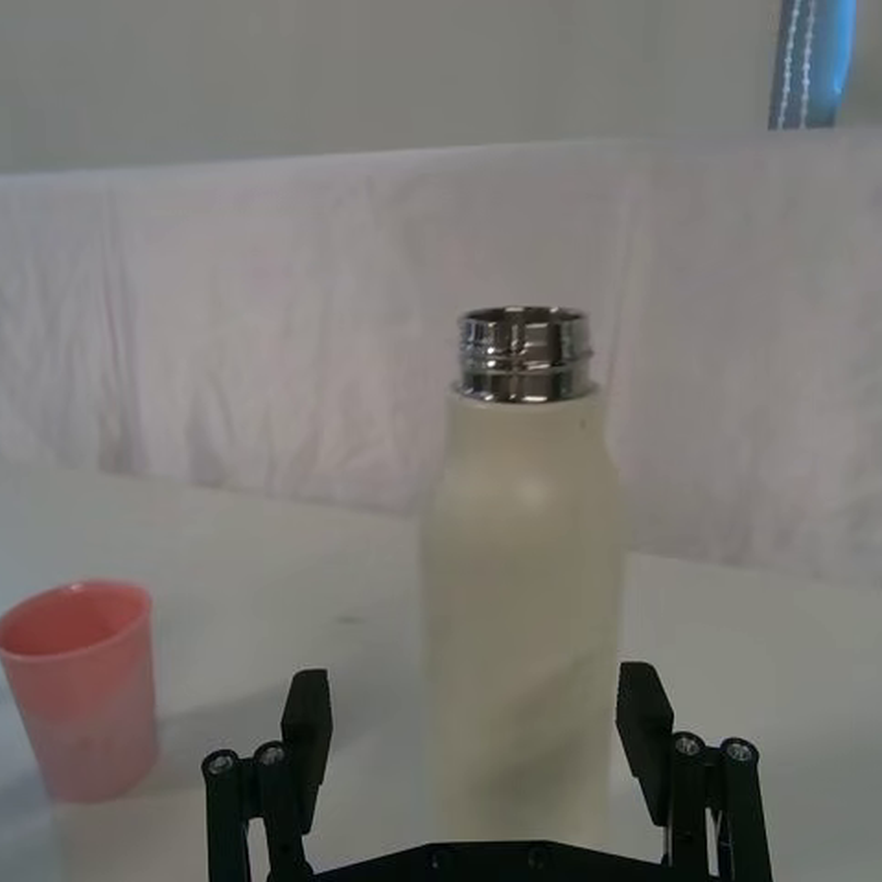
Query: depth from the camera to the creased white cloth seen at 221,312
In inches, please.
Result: 28.5 inches
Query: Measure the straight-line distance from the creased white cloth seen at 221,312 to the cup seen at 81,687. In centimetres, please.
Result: 48.5 centimetres
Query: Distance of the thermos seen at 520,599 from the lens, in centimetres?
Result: 20.7 centimetres
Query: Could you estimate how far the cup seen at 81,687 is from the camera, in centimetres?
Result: 30.8 centimetres
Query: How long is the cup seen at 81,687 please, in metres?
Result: 0.101 metres
